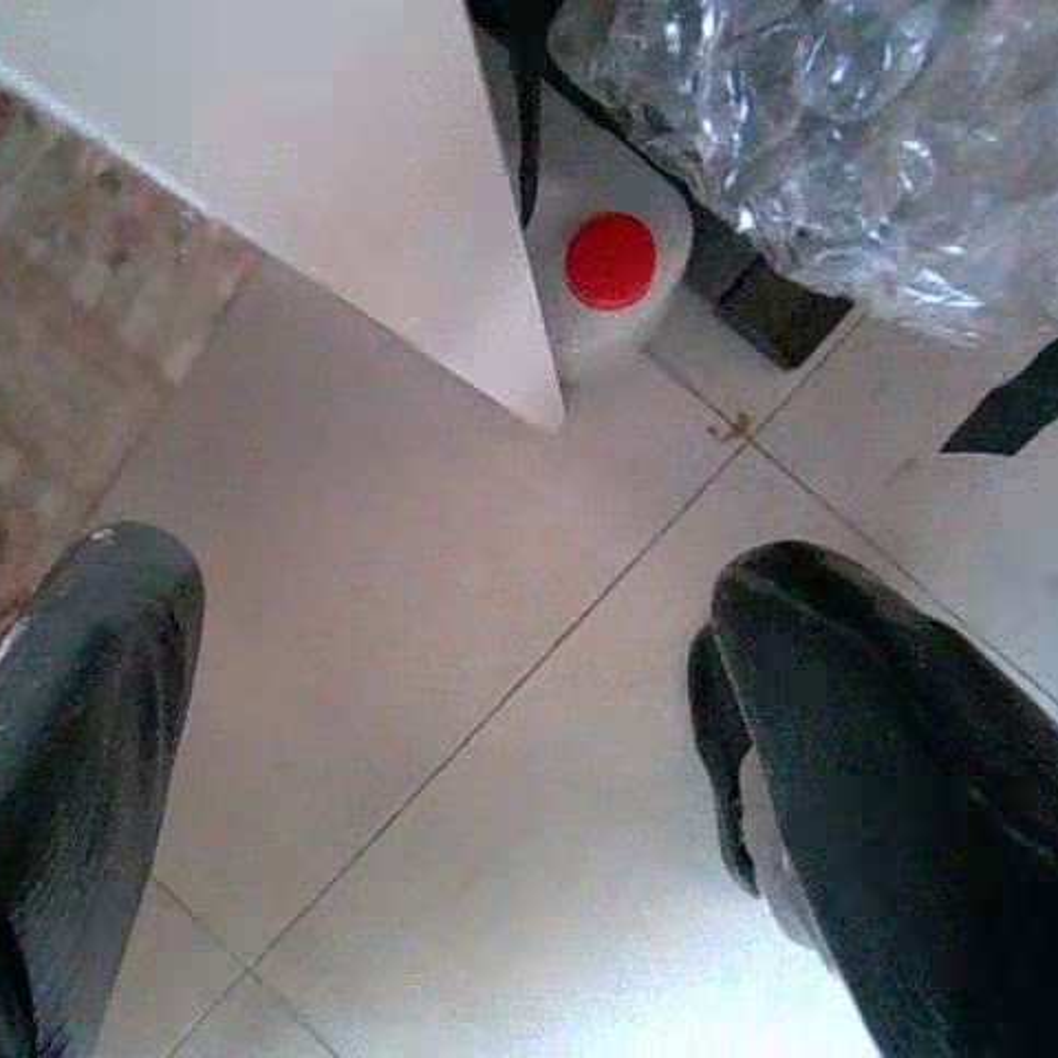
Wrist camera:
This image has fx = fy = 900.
The span of the red cap from edge to edge is 1.6 inches.
